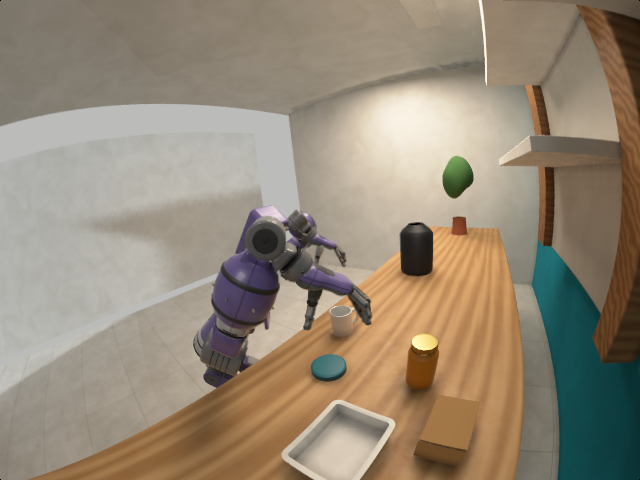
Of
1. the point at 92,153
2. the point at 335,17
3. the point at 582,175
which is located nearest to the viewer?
the point at 582,175

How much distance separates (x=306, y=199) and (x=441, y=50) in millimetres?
3369

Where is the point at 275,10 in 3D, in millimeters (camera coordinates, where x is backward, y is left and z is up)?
(-1305, 363, 1874)

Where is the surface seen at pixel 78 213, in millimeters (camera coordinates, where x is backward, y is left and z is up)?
(-2475, 3911, 429)

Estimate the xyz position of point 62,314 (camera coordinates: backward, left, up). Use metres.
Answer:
(-2.171, 4.238, -1.226)

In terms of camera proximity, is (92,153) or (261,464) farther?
(92,153)

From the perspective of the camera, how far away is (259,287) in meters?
0.372

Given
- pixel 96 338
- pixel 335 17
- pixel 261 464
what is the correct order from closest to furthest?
1. pixel 261 464
2. pixel 335 17
3. pixel 96 338

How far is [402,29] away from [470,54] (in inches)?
42.72

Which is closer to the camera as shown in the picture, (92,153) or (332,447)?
(332,447)

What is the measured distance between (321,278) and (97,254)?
4409 mm

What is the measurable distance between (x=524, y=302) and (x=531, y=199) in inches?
51.02

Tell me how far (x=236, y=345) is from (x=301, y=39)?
2630 millimetres

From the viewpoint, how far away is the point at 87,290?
2612mm

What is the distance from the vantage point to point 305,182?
4.386m

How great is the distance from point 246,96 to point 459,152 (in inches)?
124.99

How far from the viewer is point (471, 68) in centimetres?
217.5

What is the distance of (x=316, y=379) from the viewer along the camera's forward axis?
0.611 meters

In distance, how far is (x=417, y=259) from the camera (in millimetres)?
1192

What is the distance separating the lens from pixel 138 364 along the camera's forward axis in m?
1.841

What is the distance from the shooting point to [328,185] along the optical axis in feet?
13.436

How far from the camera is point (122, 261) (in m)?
3.171

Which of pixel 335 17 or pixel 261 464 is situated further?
pixel 335 17
